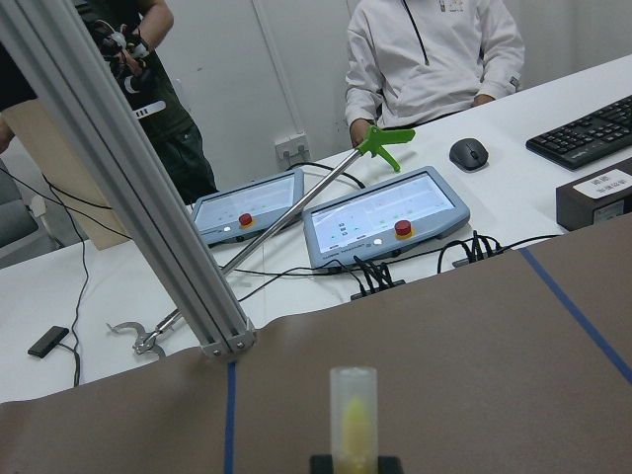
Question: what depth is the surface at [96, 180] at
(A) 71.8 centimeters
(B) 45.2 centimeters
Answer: B

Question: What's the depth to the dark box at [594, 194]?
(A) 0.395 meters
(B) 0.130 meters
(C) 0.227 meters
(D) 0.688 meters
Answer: D

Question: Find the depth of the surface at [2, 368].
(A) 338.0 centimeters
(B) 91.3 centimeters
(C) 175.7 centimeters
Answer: B

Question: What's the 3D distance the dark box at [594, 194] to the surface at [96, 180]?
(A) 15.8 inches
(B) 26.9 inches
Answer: B

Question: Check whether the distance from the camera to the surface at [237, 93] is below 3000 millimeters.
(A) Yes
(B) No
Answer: A

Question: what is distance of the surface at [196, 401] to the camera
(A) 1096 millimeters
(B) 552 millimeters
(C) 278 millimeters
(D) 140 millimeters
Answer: B

